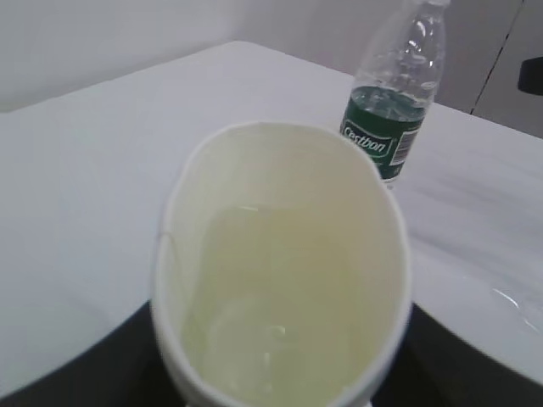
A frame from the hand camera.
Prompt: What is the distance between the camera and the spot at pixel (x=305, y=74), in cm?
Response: 59.0 cm.

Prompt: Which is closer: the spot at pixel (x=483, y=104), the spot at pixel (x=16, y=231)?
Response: The spot at pixel (x=16, y=231).

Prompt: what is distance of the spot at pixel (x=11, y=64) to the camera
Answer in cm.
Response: 35.6 cm.

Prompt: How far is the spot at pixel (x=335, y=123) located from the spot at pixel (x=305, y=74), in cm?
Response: 14.8 cm.

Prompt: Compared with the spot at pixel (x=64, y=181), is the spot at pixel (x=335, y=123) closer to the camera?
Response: No.

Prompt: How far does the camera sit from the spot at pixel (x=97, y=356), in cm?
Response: 7.2 cm.

